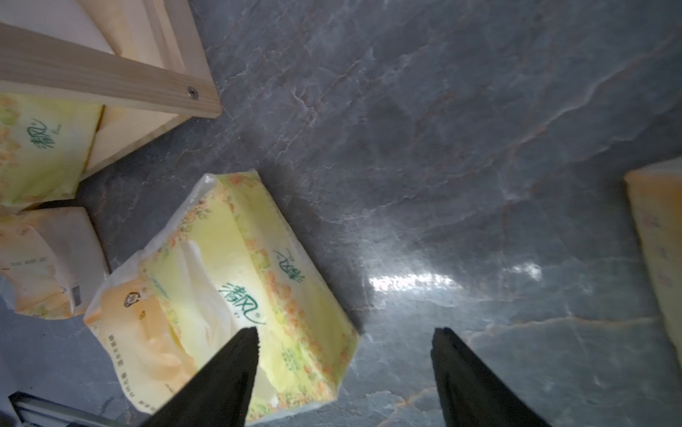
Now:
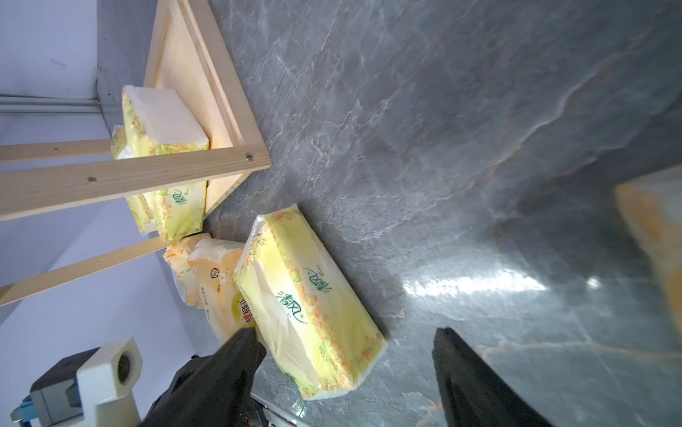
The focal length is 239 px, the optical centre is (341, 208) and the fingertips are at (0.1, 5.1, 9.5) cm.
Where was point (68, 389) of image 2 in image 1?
out of view
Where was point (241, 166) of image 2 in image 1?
[179, 101]
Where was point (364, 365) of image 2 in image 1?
[343, 369]
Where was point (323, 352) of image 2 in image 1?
[289, 359]
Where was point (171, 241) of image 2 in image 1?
[5, 209]
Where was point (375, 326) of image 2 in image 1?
[350, 321]
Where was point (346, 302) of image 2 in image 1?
[321, 294]
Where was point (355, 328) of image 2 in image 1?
[332, 324]
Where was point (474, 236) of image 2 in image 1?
[482, 217]
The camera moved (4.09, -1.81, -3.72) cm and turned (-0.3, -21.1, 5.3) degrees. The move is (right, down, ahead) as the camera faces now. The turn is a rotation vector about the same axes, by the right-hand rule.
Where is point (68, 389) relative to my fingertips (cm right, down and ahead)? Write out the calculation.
Match in image 1: out of view, so can't triangulate
Depth ≈ 15.8 cm
Right of the camera ≈ -18.1 cm
Down from the camera ≈ 11.1 cm
From the fingertips = (right, down, depth) − fingertips = (-18.1, 11.1, 15.8) − (0.1, 5.1, 9.5) = (-18.2, 6.0, 6.3) cm
Between the fingers? no
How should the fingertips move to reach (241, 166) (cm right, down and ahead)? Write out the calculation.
Match in image 1: (179, 101)
Lens distortion: small
Corrected for the turn = (179, 101) rotated by (0.3, 21.1, -5.3) degrees = (278, 126)
Parallax in y = 126 − 166 = -40 px
Pixels from centre = 126 − 208 = -82 px
Depth = (focal length × move down − pixels from centre × move ahead) / parallax = (239 × (-1.81) − (-82) × (-3.72)) / (-40) = (-432.59 − 305.04) / (-40) = -737.63 / (-40) = 18.4 cm
Right of the camera ≈ -7.7 cm
Down from the camera ≈ -3.0 cm
From the fingertips = (right, down, depth) − fingertips = (-7.7, -3.0, 18.4) − (0.1, 5.1, 9.5) = (-7.8, -8.1, 8.9) cm
Between the fingers? no
